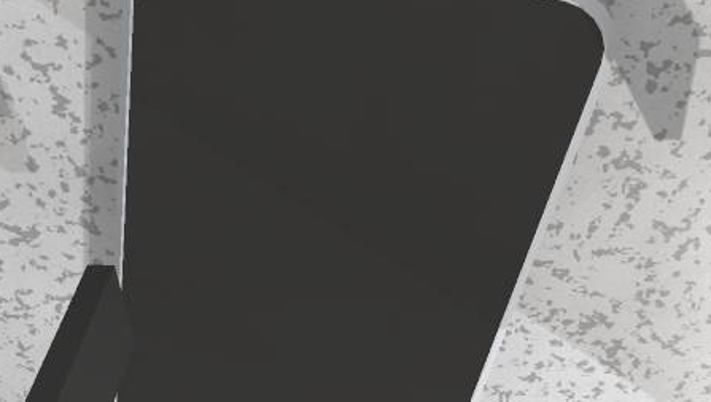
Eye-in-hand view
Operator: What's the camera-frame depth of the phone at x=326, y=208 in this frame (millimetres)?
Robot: 161 millimetres
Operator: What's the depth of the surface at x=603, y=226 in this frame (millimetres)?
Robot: 168 millimetres
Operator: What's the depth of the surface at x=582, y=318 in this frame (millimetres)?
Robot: 183 millimetres
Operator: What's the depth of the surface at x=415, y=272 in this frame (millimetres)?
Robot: 168 millimetres
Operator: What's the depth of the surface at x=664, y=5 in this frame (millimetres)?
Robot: 141 millimetres
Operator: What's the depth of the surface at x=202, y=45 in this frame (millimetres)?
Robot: 144 millimetres
